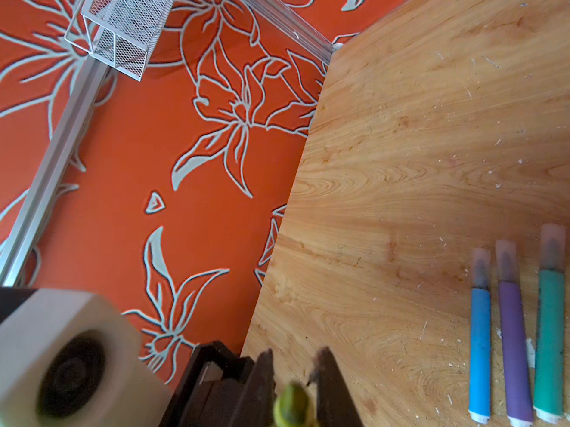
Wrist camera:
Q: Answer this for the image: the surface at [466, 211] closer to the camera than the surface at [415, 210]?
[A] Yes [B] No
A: A
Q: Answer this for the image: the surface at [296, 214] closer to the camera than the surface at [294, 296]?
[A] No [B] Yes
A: A
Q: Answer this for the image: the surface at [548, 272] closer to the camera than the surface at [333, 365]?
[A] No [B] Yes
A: A
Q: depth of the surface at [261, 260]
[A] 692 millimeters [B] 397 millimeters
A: A
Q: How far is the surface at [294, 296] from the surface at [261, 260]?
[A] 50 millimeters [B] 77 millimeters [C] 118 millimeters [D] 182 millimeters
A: D
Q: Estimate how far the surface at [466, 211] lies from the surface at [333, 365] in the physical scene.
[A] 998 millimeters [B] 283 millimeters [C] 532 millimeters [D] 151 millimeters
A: B
